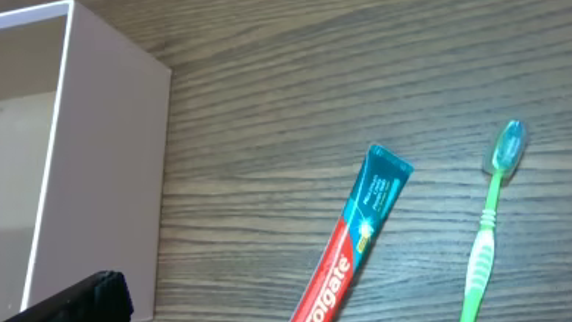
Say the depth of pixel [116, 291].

10.0 cm

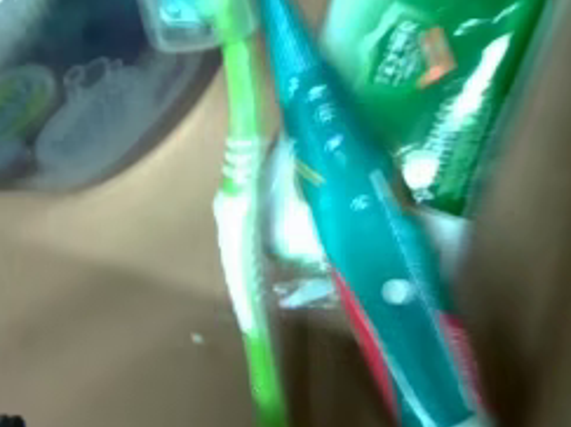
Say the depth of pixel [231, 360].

22.7 cm

